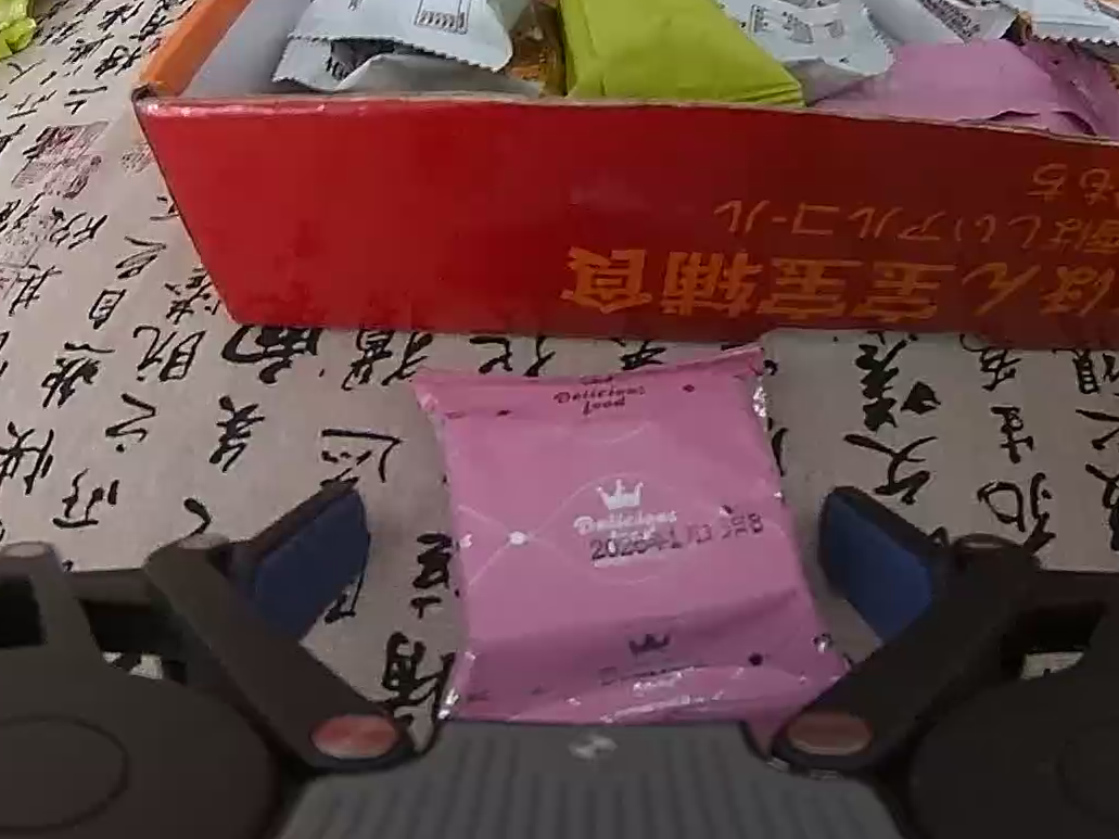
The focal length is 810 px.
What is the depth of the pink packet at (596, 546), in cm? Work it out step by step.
Physical size ≈ 5.9 cm
Endpoints: (454, 558), (794, 531)
Size in pixels = √((794 − 454)² + (558 − 531)²) = 341 px
Distance from the camera = focal length × physical size / size in pixels = 810 × 5.9 / 341 = 14.0 cm
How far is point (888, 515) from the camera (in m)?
0.12
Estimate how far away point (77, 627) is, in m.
0.07
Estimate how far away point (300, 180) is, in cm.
15.1
